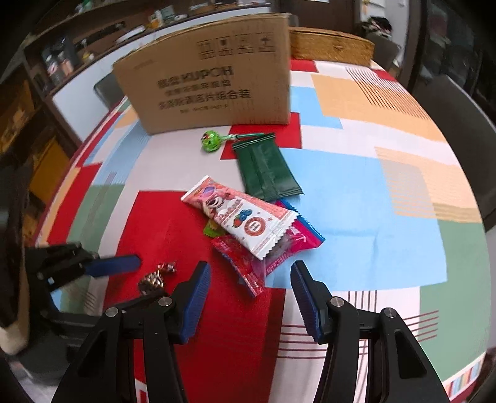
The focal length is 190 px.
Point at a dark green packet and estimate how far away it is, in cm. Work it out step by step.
Location: (267, 177)
Opposite edges: (241, 175), (286, 163)
Apparent span = sqrt((286 - 241)^2 + (175 - 163)^2) = 47 px
Actual span: about 4.8 cm
Depth = focal length * actual span / apparent span = 190 * 4.8 / 47 = 19.4 cm
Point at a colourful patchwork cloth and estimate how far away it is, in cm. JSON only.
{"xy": [388, 196], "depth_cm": 16.8}
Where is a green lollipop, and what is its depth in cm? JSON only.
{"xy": [212, 140], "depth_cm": 21.3}
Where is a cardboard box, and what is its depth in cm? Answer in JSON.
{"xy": [221, 73], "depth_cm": 17.3}
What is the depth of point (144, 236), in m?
0.184
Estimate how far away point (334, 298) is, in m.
0.074
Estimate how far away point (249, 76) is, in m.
0.175
